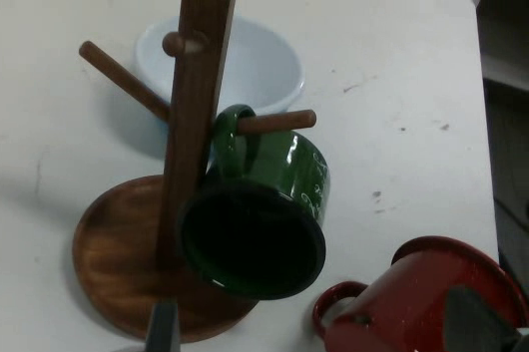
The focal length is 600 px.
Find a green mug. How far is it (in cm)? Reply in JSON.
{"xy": [251, 234], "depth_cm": 41.5}
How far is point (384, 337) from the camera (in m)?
0.347
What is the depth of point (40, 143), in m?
0.504
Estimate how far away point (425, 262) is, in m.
0.391
